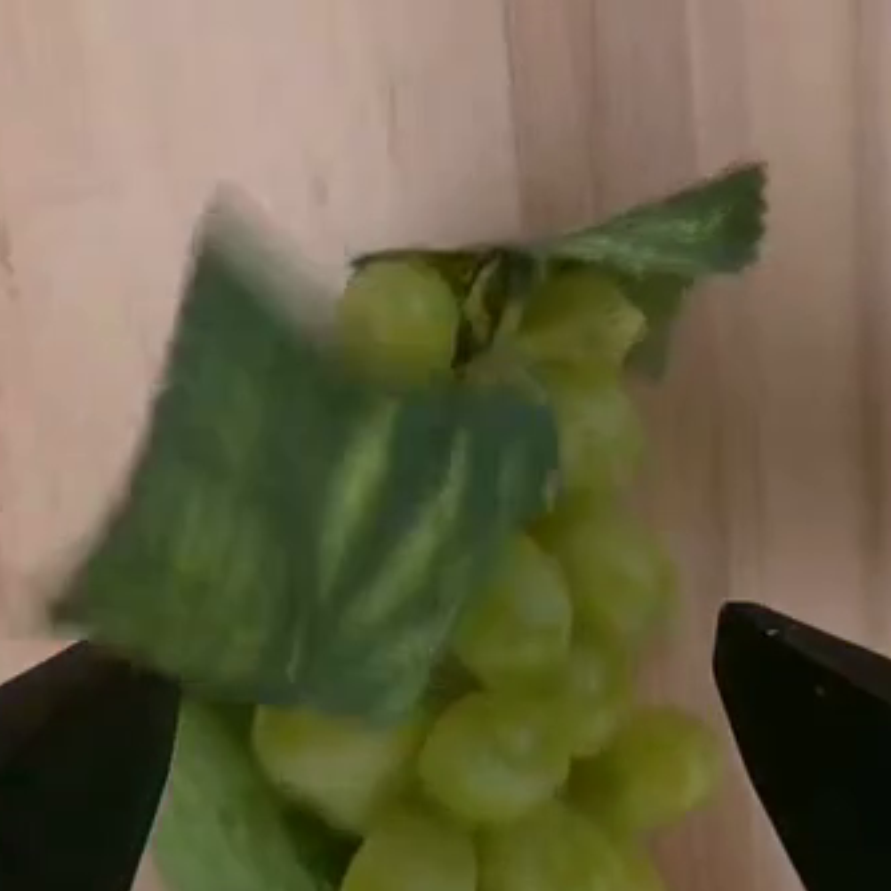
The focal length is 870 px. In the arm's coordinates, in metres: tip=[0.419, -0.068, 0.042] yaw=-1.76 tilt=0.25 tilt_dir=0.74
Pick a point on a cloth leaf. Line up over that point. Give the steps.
Cloth leaf: pixel (310, 521)
Where the gripper would land: (465, 633)
Error right in the image ≈ -0.012 m
Error up in the image ≈ 0.020 m
Image right, in the arm's axes = (cos(yaw), sin(yaw)) = (cos(-1.76), sin(-1.76)) = (-0.188, -0.982)
Image up, in the arm's axes = (-sin(yaw), cos(yaw)) = (0.982, -0.188)
Move = error right × image right + error up × image up = -0.012 × (-0.188, -0.982) + 0.020 × (0.982, -0.188) = (0.022, 0.008) m
New position = tip + move = (0.419, -0.068) + (0.022, 0.008) = (0.441, -0.060) m
Length of the move = √(0.022² + 0.008²) = 0.023 m
Lined up to begin with (within 0.02 m)? 0.023 ≥ 0.02, so no
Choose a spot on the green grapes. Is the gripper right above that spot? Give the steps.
Green grapes: pixel (548, 697)
Where the gripper would land: (465, 633)
Error right in the image ≈ 0.011 m
Error up in the image ≈ -0.003 m
Image right, in the arm's axes = (cos(yaw), sin(yaw)) = (cos(-1.76), sin(-1.76)) = (-0.188, -0.982)
Image up, in the arm's axes = (-sin(yaw), cos(yaw)) = (0.982, -0.188)
Move = error right × image right + error up × image up = 0.011 × (-0.188, -0.982) + (-0.003) × (0.982, -0.188) = (-0.005, -0.010) m
New position = tip + move = (0.419, -0.068) + (-0.005, -0.010) = (0.414, -0.078) m
Length of the move = √((-0.005)² + (-0.010)²) = 0.011 m
Lined up (within 0.02 m)? 0.011 < 0.02, so yes
